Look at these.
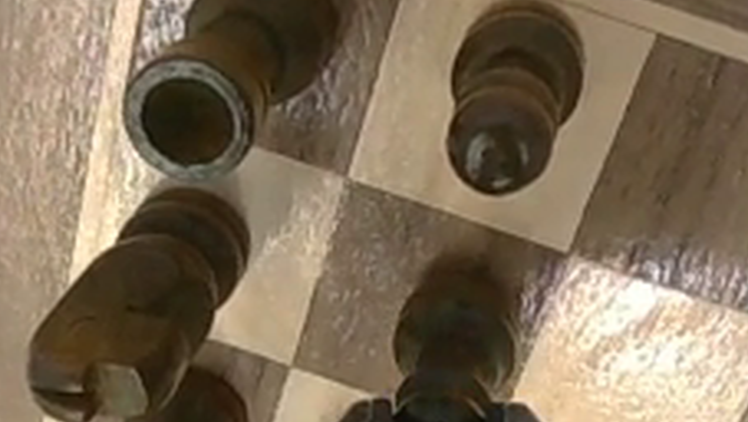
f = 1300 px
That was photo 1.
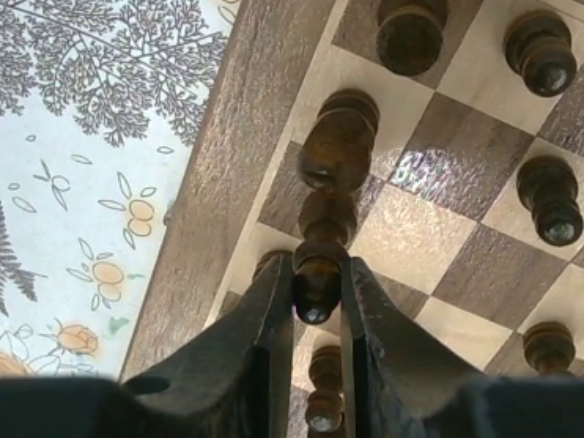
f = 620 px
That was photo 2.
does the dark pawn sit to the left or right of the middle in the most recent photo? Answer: Right.
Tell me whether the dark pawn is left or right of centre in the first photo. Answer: Right.
